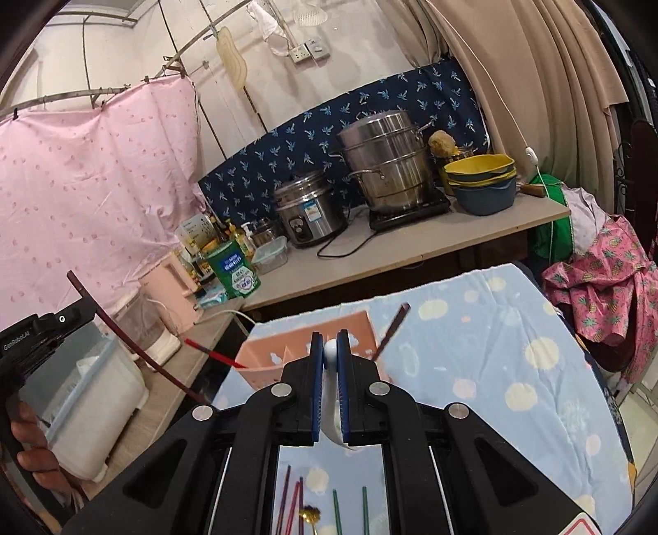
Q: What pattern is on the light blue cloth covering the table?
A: Pale round dots
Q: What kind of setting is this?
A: A home kitchen area
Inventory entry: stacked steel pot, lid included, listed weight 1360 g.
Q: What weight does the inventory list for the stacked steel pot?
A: The inventory lists its weight as 1360 g.
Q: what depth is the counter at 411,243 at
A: Its depth is about 688 millimeters.
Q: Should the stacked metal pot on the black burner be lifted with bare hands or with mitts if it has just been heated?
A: Mitts
